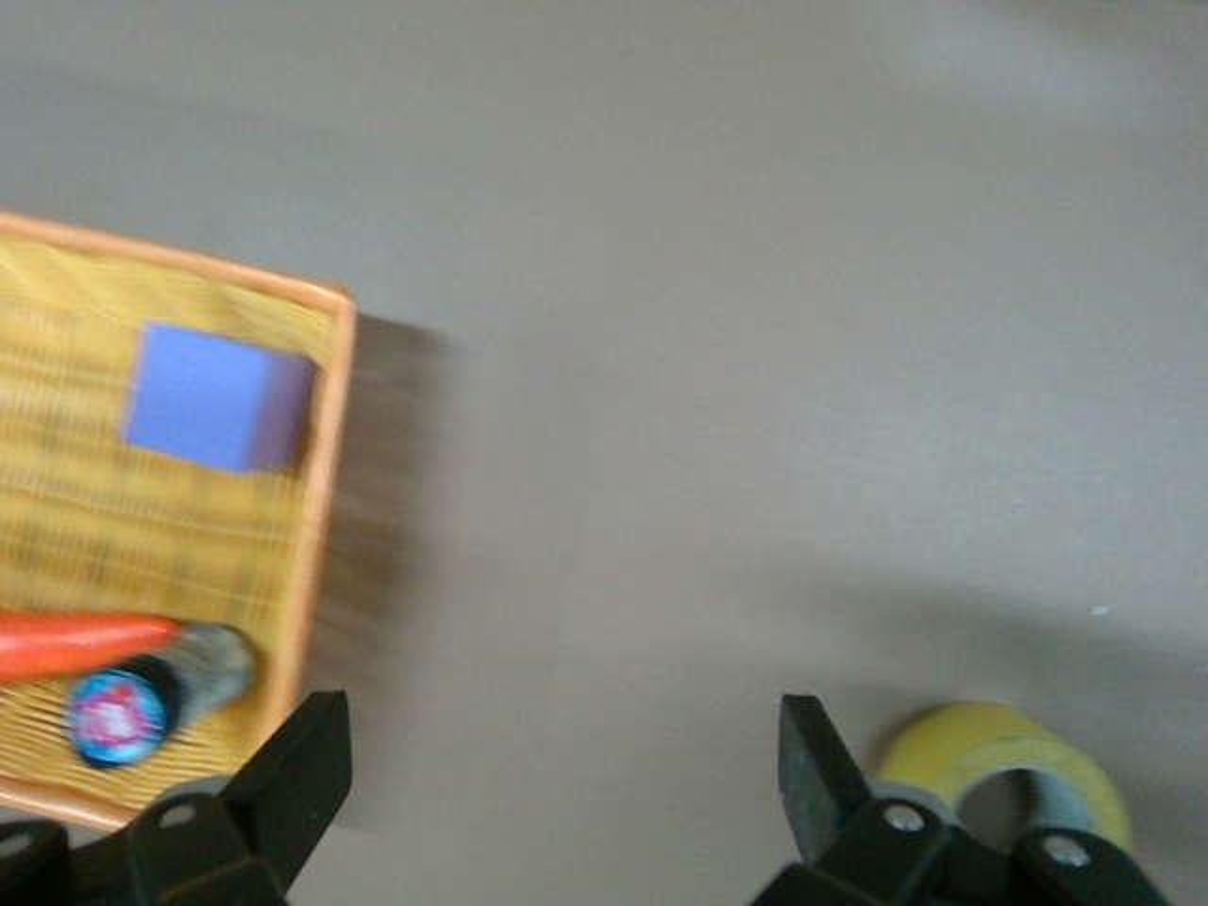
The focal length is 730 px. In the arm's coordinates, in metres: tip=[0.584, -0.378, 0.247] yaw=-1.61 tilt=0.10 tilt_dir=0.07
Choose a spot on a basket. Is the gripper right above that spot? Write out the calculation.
Basket: at (110, 523)
Spot straight below the gripper: (598, 576)
Offset right in the picture ≈ -0.277 m
Offset up in the picture ≈ 0.034 m
Picture right, in the arm's axes = (cos(yaw), sin(yaw)) = (cos(-1.61), sin(-1.61)) = (-0.039, -0.999)
Picture up, in the arm's axes = (-sin(yaw), cos(yaw)) = (0.999, -0.039)
Move = offset right × picture right + offset up × picture up = -0.277 × (-0.039, -0.999) + 0.034 × (0.999, -0.039) = (0.045, 0.275) m
Target = tip + move = (0.584, -0.378) + (0.045, 0.275) = (0.629, -0.103) m
Length of the move = √(0.045² + 0.275²) = 0.279 m
Lined up (within 0.02 m)? 0.279 ≥ 0.02, so no
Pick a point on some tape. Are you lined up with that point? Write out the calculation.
Tape: at (967, 744)
Spot straight below the gripper: (598, 576)
Offset right in the picture ≈ 0.188 m
Offset up in the picture ≈ -0.084 m
Picture right, in the arm's axes = (cos(yaw), sin(yaw)) = (cos(-1.61), sin(-1.61)) = (-0.039, -0.999)
Picture up, in the arm's axes = (-sin(yaw), cos(yaw)) = (0.999, -0.039)
Move = offset right × picture right + offset up × picture up = 0.188 × (-0.039, -0.999) + (-0.084) × (0.999, -0.039) = (-0.091, -0.185) m
Target = tip + move = (0.584, -0.378) + (-0.091, -0.185) = (0.493, -0.563) m
Length of the move = √((-0.091)² + (-0.185)²) = 0.206 m
Lined up (within 0.02 m)? 0.206 ≥ 0.02, so no
